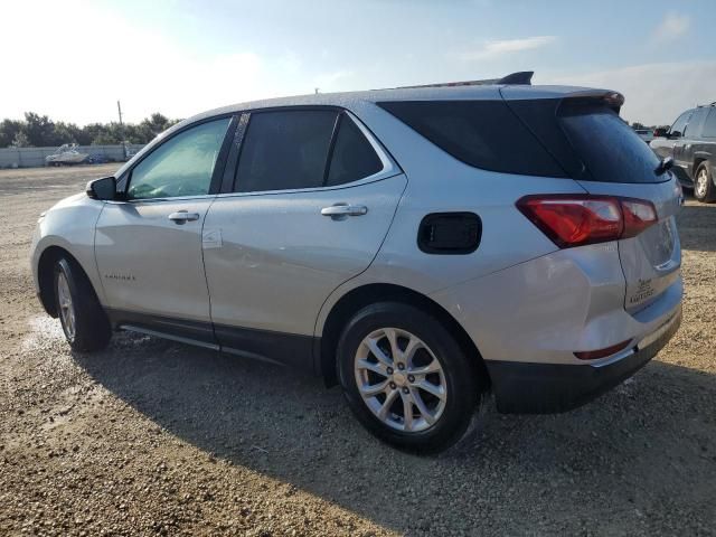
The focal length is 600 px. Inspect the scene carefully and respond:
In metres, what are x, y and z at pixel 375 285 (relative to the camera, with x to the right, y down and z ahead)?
(0.09, 0.09, 2.95)

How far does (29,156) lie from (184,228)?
198 ft

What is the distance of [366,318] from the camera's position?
2.96 metres

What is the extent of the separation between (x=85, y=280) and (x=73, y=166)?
2113 inches

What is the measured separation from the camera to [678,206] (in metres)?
3.09

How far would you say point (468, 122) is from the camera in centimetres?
282

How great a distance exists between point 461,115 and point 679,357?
2505 mm

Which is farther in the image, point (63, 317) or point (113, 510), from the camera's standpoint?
point (63, 317)

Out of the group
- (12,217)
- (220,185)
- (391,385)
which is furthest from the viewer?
(12,217)

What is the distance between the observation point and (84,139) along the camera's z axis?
77.4 m

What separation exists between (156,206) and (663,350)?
11.9 ft

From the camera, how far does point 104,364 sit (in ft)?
14.6

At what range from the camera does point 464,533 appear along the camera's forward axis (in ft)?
8.07

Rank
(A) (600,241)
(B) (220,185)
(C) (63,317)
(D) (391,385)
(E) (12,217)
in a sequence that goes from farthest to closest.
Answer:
(E) (12,217) → (C) (63,317) → (B) (220,185) → (D) (391,385) → (A) (600,241)

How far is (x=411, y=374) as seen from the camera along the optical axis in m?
2.91

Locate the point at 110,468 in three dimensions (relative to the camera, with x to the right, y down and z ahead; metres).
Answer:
(-1.25, 1.01, 3.03)

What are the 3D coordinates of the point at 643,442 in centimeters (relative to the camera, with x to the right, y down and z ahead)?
(146, 89, 307)

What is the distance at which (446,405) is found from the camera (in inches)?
111

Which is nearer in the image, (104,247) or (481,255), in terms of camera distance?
(481,255)

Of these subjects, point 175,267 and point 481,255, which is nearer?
point 481,255

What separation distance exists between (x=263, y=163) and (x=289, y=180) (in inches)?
10.5

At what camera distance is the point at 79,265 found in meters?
4.51

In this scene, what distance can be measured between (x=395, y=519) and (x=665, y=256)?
1791 mm
